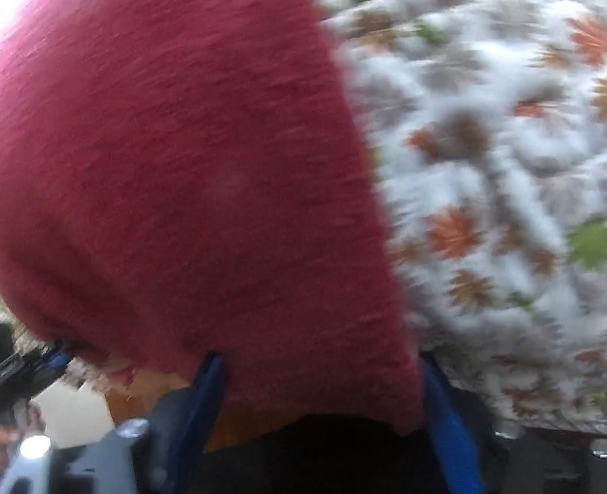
In the comparison between the spot at (195,419) and the spot at (495,467), the closer to the camera is the spot at (495,467).
The distance of the spot at (159,429) from the spot at (150,487) is about 0.018 m.
Judging by eye, the spot at (159,429) is 0.073 m from the camera.
In this image, the depth of the spot at (150,487) is roughly 0.056 m.
Along the camera's viewing axis, the spot at (151,468) is 0.061 m out.
